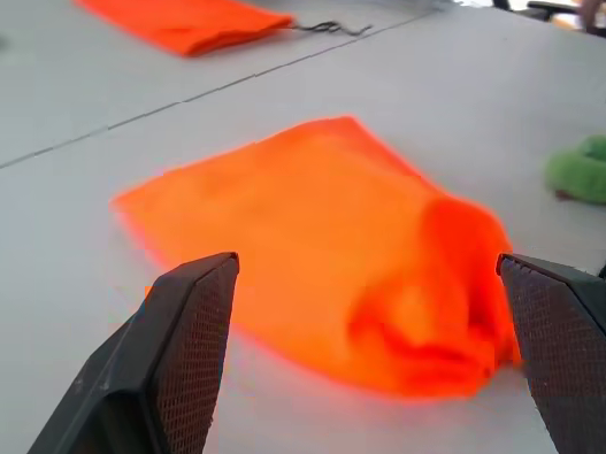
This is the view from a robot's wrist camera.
camera to point (347, 20) longer than camera to point (117, 105)?
A. Yes B. No
=> A.
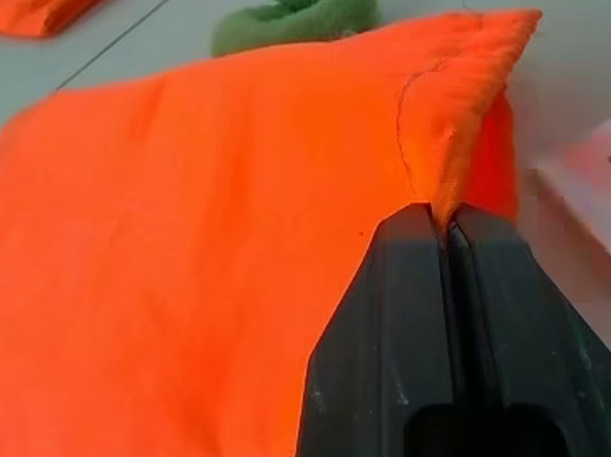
camera to point (482, 345) longer than camera to point (61, 57)?
A. No B. Yes
=> A.
